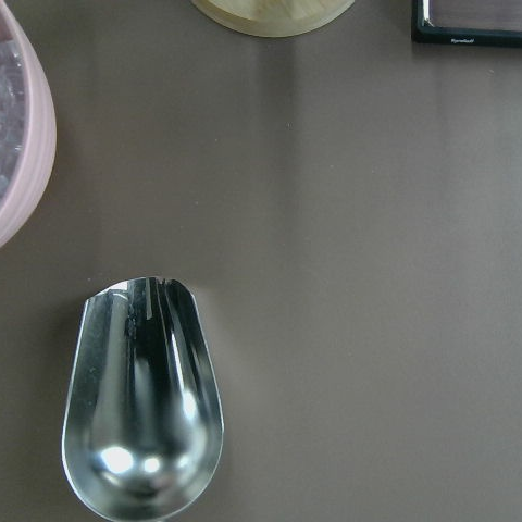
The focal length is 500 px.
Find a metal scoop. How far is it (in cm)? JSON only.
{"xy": [141, 443], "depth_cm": 31.7}
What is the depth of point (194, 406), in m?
0.322
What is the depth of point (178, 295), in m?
0.336
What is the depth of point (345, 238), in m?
0.347
